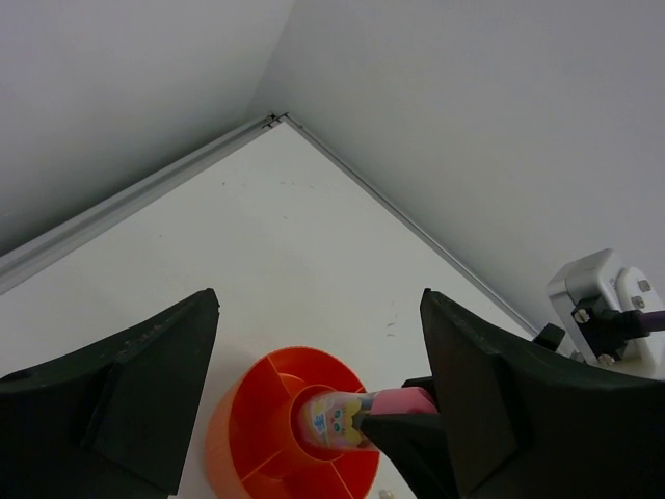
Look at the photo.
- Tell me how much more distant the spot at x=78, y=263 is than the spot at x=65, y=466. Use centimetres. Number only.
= 35.2
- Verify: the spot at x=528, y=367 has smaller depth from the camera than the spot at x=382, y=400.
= Yep
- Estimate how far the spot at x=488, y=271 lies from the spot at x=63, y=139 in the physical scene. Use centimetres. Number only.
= 73.4
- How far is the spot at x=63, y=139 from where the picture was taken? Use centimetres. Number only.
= 46.3
